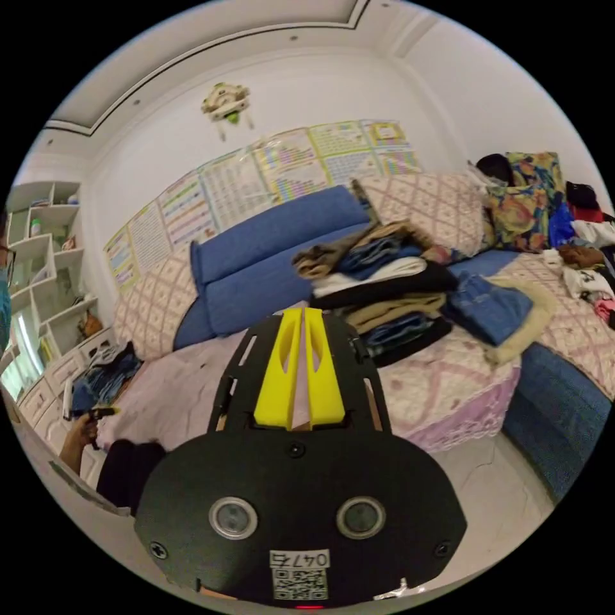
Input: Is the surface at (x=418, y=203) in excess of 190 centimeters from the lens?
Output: nope
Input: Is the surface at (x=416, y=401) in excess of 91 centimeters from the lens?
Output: nope
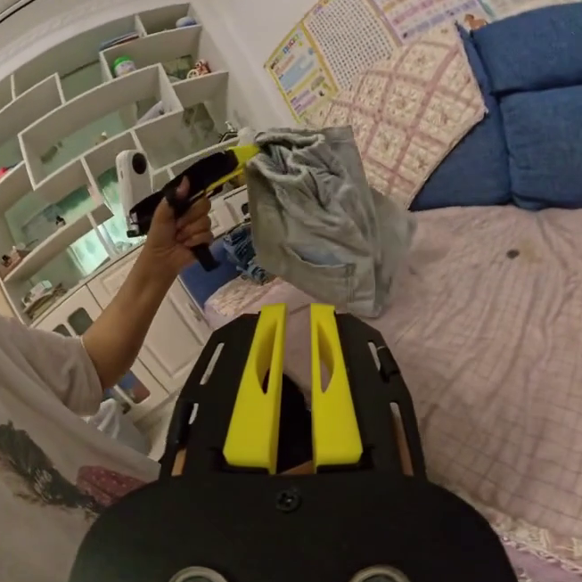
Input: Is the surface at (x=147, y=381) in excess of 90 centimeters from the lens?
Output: yep
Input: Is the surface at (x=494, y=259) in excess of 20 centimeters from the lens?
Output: yep
